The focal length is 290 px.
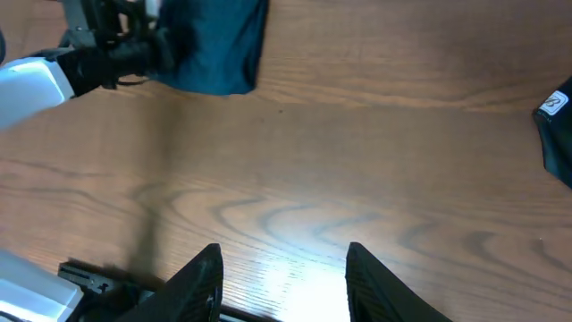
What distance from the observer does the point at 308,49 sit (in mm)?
545

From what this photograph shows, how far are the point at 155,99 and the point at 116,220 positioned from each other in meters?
0.276

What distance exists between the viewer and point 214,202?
0.558 meters

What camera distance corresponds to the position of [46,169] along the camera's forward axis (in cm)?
71.3

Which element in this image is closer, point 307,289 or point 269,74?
point 307,289

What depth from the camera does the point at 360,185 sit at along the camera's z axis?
480 millimetres

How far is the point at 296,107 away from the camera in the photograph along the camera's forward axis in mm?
535

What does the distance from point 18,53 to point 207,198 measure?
0.756 meters

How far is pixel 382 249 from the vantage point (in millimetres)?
455

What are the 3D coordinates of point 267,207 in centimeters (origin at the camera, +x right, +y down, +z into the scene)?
(-2.8, 8.5, 52.3)

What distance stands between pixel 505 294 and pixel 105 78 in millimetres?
651

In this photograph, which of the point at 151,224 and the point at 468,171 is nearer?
the point at 468,171

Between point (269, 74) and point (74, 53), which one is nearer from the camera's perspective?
point (74, 53)

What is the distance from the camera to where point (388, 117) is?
19.00 inches

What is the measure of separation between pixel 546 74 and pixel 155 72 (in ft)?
2.099

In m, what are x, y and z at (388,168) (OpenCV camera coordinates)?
(0.171, 0.014, 0.470)

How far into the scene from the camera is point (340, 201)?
48.6cm
